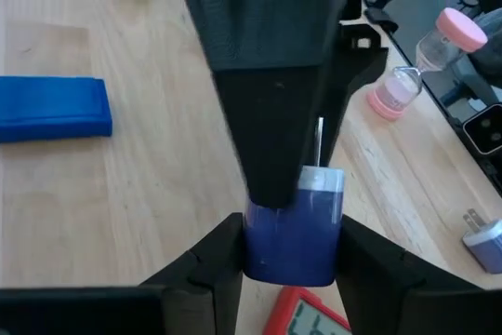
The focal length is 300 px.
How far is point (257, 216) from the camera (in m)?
0.09
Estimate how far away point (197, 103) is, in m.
0.23
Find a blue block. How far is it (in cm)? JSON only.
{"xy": [30, 107], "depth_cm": 16.1}
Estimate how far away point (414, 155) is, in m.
0.30
